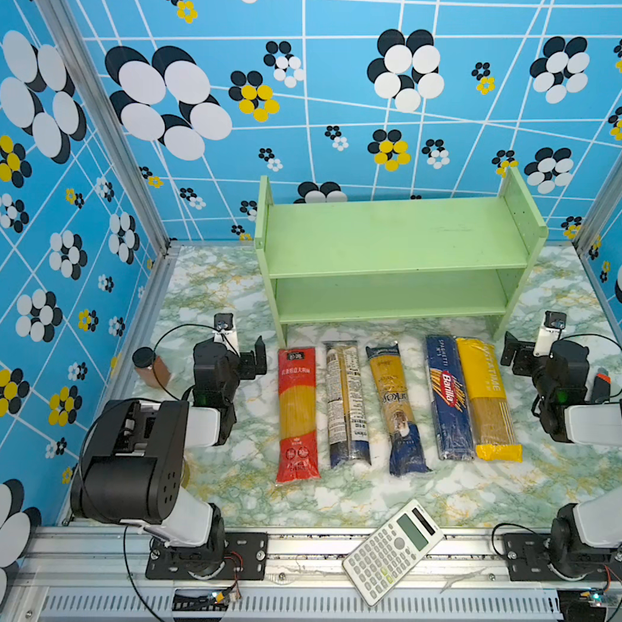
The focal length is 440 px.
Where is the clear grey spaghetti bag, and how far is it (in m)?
(348, 428), 0.864 m
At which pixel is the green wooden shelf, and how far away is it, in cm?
(322, 261), 80.1 cm
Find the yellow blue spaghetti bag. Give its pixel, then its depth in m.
(406, 453), 0.826 m
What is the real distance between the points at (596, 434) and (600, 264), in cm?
71.5
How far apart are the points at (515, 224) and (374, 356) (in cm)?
40.5
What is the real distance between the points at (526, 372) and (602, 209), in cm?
54.3
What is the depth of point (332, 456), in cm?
84.9
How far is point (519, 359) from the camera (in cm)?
86.0
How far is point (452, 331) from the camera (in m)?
1.05
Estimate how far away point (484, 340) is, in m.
1.01
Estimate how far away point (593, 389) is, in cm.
94.2
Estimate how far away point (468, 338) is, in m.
1.01
